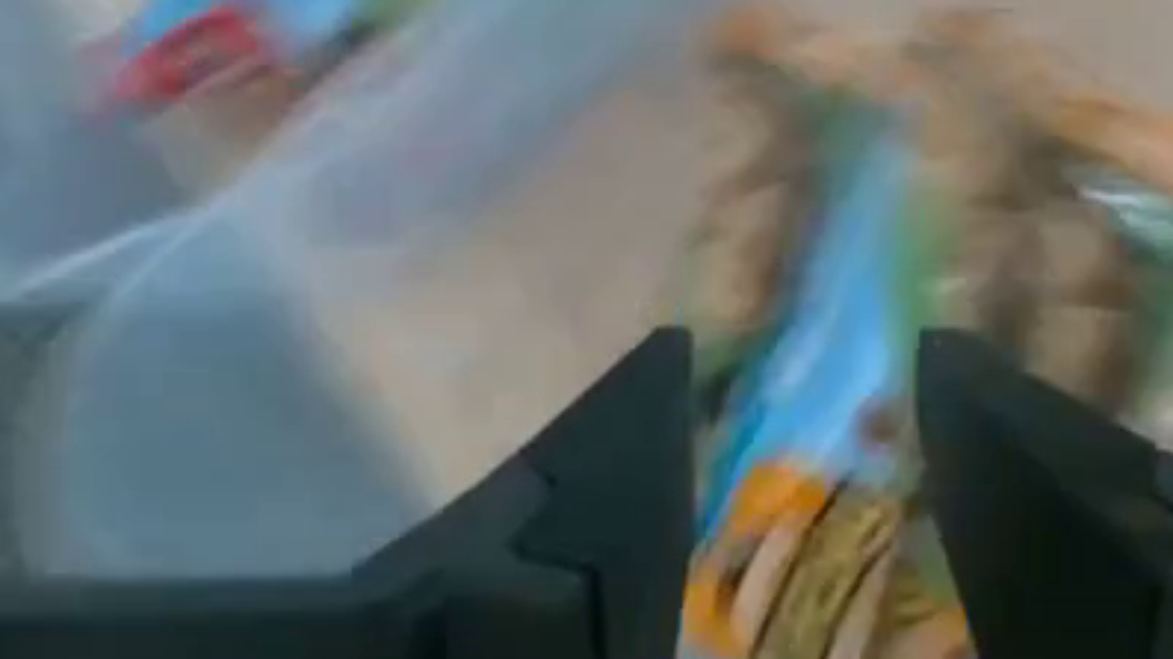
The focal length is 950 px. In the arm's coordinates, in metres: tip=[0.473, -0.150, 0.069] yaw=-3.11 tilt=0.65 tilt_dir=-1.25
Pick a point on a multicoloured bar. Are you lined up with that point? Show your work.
Multicoloured bar: at (802, 424)
Going straight down, the gripper lands at: (858, 403)
Error right in the image ≈ -0.009 m
Error up in the image ≈ -0.004 m
Image right, in the arm's axes = (cos(yaw), sin(yaw)) = (cos(-3.11), sin(-3.11)) = (-1.000, -0.032)
Image up, in the arm's axes = (-sin(yaw), cos(yaw)) = (0.032, -1.000)
Move = error right × image right + error up × image up = -0.009 × (-1.000, -0.032) + (-0.004) × (0.032, -1.000) = (0.009, 0.004) m
Goal = tip + move = (0.473, -0.150) + (0.009, 0.004) = (0.482, -0.146) m
Distance to move = √(0.009² + 0.004²) = 0.010 m
Lined up (within 0.02 m)? 0.010 < 0.02, so yes
